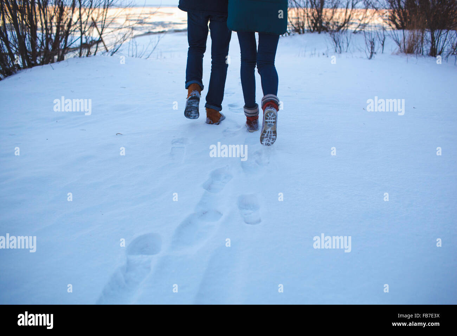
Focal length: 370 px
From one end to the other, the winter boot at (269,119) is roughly 0.9ft.
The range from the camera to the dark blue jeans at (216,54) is 7.6ft.
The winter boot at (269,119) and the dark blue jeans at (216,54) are 2.0ft apart.
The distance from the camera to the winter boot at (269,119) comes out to 6.7ft.
